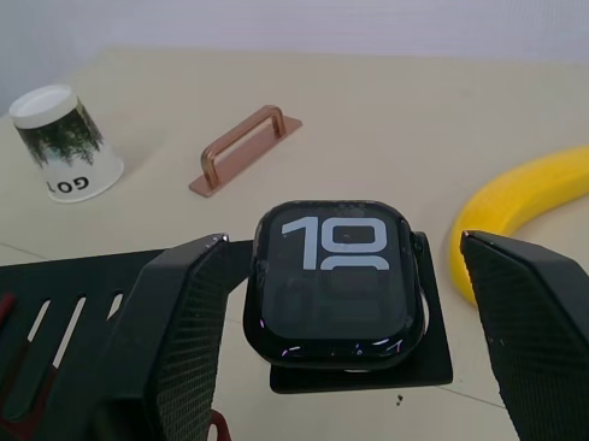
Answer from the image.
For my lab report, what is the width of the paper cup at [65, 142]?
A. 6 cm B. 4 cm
A
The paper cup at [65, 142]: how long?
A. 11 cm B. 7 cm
A
